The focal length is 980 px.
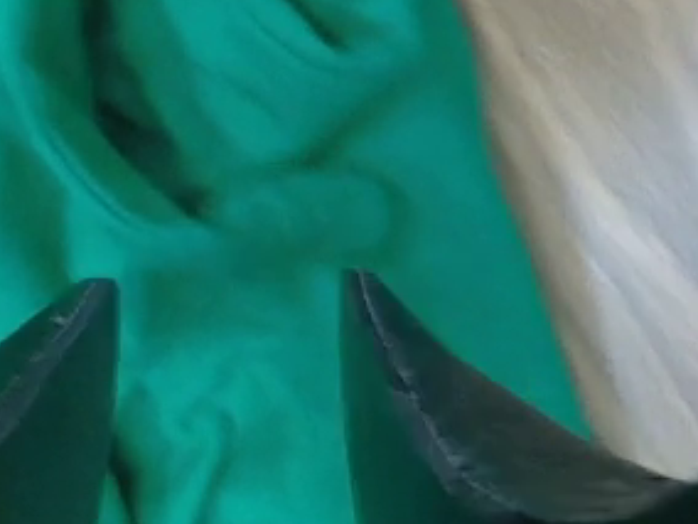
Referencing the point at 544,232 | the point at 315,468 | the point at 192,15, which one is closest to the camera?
the point at 192,15

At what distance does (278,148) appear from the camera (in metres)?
0.189

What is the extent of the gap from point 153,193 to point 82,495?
9.0cm

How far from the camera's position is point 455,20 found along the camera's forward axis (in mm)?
185

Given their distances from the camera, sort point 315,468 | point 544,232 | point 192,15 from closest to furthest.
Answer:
point 192,15
point 544,232
point 315,468

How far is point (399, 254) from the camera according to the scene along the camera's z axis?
0.653 feet

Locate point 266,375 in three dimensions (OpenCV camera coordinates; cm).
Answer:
(-1.9, 2.5, 22.0)

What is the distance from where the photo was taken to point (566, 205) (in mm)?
199

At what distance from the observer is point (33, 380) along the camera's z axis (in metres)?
0.099

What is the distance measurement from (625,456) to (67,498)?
14.7 centimetres

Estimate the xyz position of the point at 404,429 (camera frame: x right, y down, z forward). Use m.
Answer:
(0.005, 0.015, 0.090)

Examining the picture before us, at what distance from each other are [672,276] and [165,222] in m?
0.101

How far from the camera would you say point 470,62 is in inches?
7.40

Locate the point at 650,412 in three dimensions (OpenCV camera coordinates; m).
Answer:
(0.063, 0.031, 0.215)

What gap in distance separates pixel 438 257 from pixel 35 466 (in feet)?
0.391

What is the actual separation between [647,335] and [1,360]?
0.142m

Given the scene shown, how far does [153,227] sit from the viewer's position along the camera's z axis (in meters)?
0.192

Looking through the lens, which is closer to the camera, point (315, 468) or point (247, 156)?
point (247, 156)

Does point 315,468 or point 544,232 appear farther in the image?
point 315,468

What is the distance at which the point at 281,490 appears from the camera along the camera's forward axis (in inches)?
9.39

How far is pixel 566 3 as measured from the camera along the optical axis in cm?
18.1
